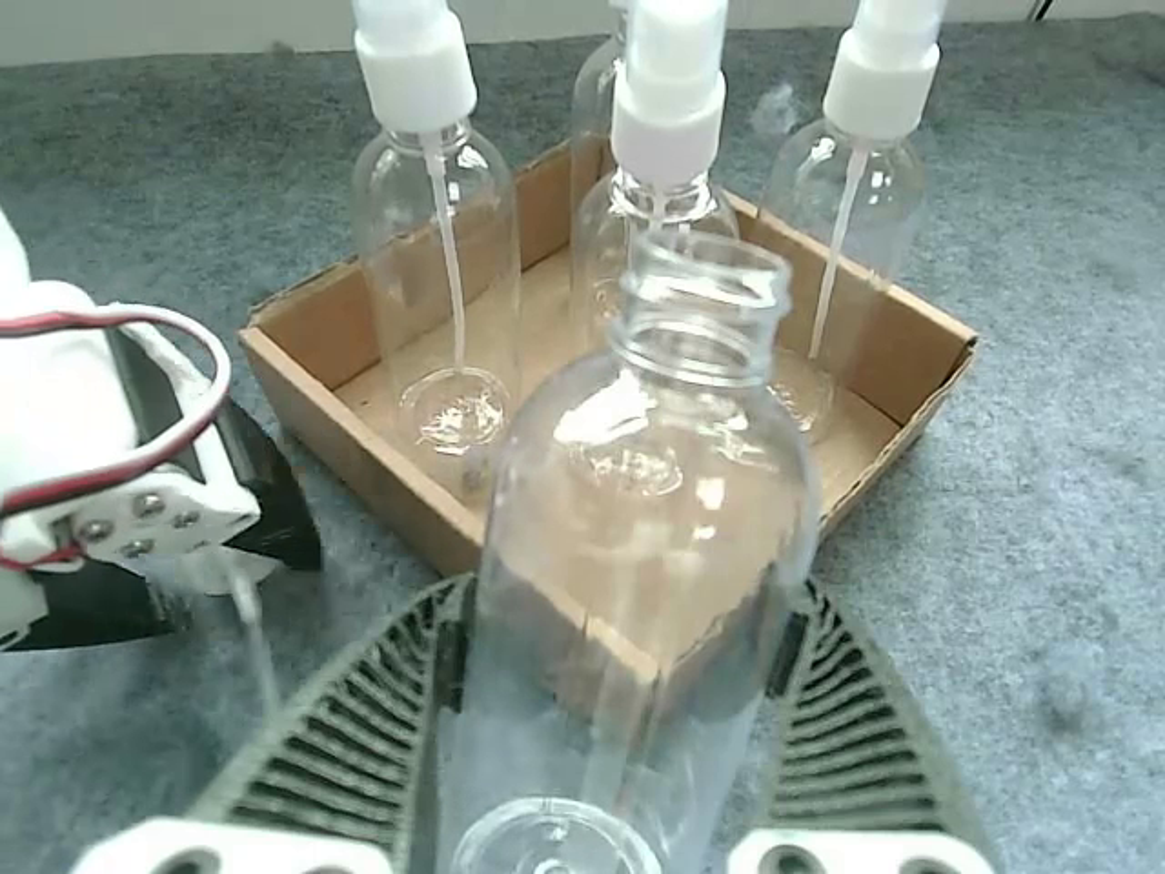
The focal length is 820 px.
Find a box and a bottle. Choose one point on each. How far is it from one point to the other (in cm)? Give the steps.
Box: pixel (310, 341), depth ≈ 25.0 cm
Bottle: pixel (434, 204), depth ≈ 18.7 cm
Gap in the image plane ≈ 5.6 cm
Depth gap = 25.0 − 18.7 = 6.3 cm
Distance = √(gap in the image plane² + depth gap²) = √(5.6² + 6.3²) = 8.4 cm
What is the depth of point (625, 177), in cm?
18.1
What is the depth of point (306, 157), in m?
0.348
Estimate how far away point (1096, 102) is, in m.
0.418
